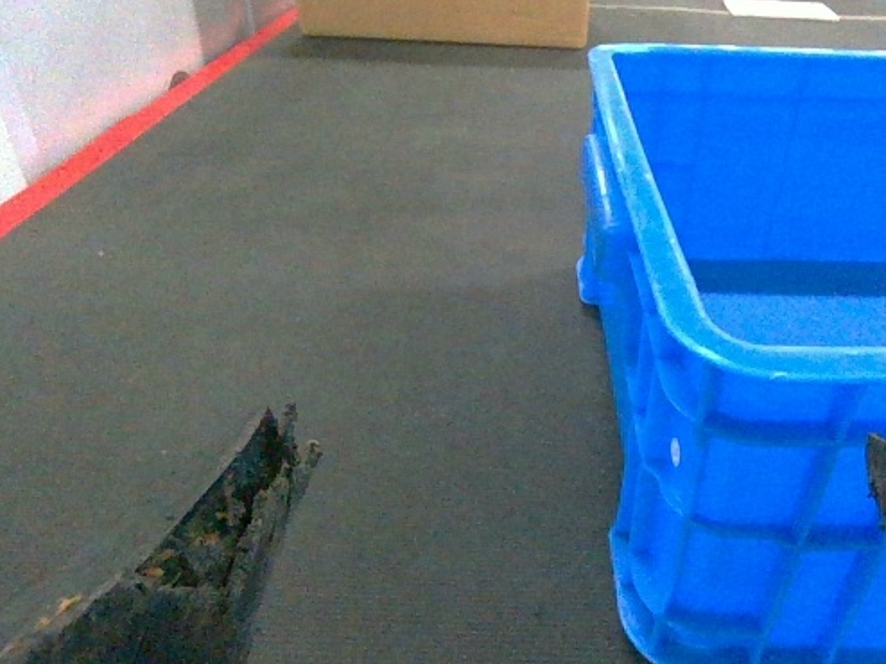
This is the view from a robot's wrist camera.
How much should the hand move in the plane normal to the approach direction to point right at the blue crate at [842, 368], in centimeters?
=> right 7.7; down 5.3
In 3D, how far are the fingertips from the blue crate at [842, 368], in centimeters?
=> 12.5
